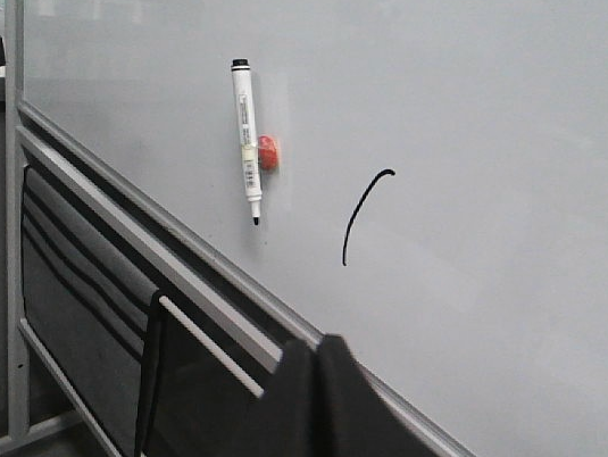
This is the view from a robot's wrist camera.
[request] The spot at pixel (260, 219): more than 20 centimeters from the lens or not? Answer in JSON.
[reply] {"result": true}
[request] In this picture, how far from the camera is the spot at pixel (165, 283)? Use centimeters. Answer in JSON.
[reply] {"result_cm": 64.4}
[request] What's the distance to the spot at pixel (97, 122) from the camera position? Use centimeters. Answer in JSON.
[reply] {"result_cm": 68.1}
